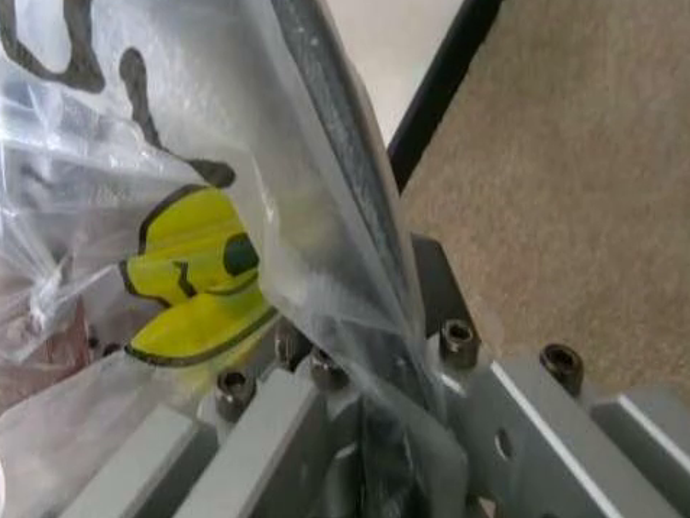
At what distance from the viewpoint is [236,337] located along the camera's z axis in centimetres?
12.4

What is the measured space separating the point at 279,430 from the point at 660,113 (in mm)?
462

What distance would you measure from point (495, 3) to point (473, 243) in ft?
0.673

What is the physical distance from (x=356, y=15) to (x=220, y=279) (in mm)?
393

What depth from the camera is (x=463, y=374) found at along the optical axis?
93 mm

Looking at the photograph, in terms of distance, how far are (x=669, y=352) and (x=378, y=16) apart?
1.106 ft

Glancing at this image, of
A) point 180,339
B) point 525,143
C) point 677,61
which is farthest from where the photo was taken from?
point 525,143

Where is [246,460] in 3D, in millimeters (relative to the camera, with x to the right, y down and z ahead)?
(-14, 22, 67)

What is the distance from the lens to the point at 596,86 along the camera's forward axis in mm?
461

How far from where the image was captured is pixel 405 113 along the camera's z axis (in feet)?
1.811

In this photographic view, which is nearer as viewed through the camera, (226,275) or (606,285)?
(226,275)

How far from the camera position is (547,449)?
0.071 meters

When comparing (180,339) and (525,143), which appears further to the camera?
(525,143)

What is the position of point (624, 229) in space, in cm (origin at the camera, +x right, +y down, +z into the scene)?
(24.3, -2.0, 42.8)

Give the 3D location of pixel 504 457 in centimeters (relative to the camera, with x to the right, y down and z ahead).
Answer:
(2.7, 2.5, 8.2)

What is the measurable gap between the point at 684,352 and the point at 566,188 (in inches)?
5.59

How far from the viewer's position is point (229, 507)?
6.1 centimetres

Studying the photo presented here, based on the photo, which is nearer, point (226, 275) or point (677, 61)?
point (226, 275)

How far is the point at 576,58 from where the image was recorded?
18.76 inches

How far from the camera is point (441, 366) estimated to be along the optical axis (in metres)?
0.094

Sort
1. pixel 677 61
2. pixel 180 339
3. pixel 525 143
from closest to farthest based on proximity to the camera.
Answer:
pixel 180 339 → pixel 677 61 → pixel 525 143

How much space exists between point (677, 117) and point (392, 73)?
0.258 meters

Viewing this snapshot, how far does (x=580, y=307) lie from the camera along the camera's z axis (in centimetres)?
44.4
